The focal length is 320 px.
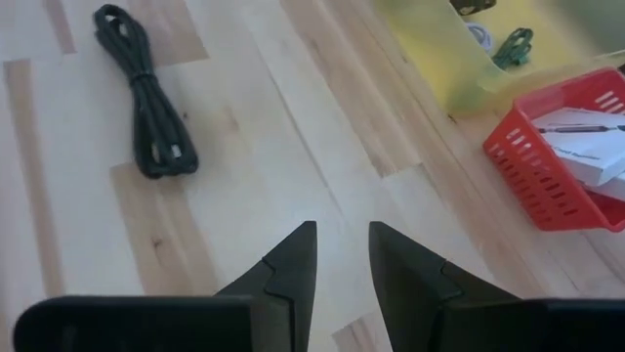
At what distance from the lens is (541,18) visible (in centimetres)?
41.2

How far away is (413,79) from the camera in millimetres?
309

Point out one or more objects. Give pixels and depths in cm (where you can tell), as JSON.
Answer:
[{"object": "red bin", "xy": [547, 167], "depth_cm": 23.6}, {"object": "cable", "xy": [146, 98]}, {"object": "yellow bin", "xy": [440, 49], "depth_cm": 28.0}]

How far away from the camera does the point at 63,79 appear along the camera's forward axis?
0.730 ft

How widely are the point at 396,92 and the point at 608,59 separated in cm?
20.2

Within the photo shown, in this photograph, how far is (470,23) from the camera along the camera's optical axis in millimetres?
340

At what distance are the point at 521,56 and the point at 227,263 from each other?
1.245 ft

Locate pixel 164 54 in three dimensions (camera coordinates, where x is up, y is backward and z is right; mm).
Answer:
(99, -252, -119)

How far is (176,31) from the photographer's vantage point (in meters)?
0.26

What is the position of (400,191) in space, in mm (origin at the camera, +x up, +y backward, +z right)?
(-10, -251, 69)

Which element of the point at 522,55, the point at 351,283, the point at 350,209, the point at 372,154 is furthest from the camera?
the point at 522,55

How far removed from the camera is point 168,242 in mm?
195

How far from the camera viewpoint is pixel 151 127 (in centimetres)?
19.7

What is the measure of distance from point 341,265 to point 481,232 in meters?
0.12

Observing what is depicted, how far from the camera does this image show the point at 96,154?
206 mm

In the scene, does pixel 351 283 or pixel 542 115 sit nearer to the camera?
pixel 351 283

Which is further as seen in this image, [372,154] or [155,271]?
[372,154]

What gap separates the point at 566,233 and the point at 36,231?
391 millimetres
